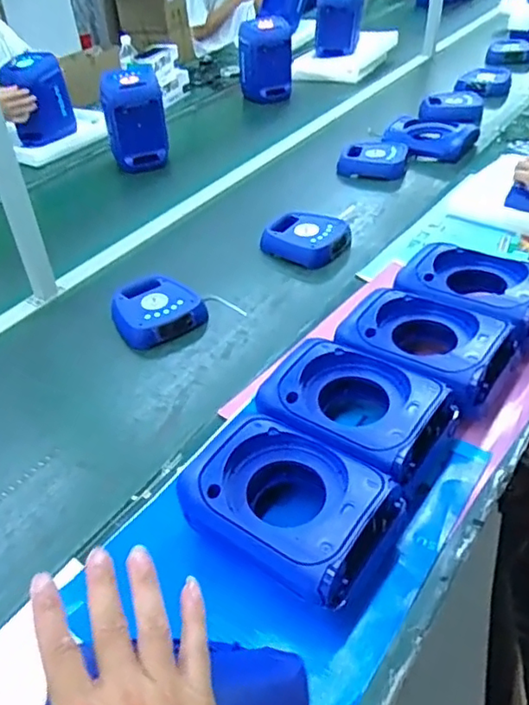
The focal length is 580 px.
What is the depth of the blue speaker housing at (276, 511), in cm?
71.0
